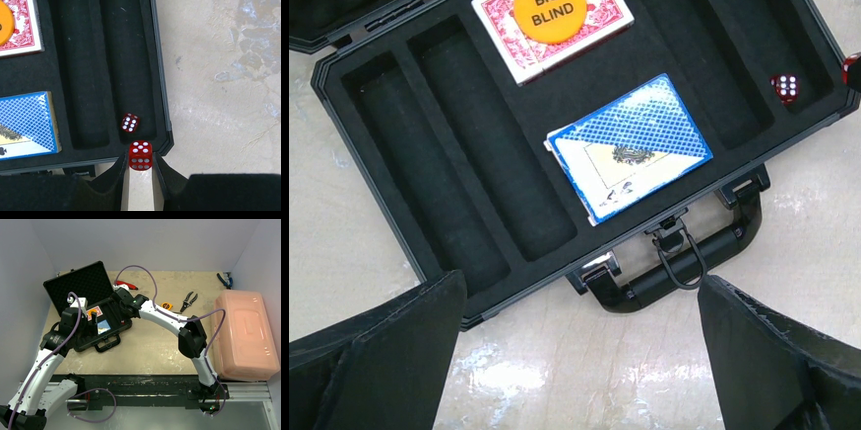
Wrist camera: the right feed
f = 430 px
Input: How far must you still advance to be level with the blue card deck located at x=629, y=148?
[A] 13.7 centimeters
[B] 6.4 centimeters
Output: [A] 13.7 centimeters
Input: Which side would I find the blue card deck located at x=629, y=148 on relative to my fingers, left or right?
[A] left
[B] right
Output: [B] right
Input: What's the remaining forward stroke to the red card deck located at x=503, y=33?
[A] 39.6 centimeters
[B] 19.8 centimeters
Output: [B] 19.8 centimeters
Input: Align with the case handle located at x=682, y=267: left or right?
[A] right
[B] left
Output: [A] right
